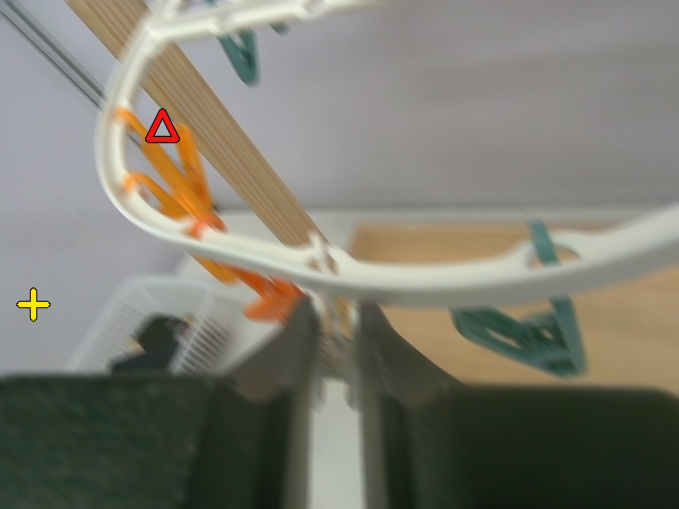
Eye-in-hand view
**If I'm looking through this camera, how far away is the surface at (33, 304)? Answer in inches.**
29 inches

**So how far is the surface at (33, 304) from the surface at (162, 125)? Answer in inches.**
17 inches

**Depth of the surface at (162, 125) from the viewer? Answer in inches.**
33 inches

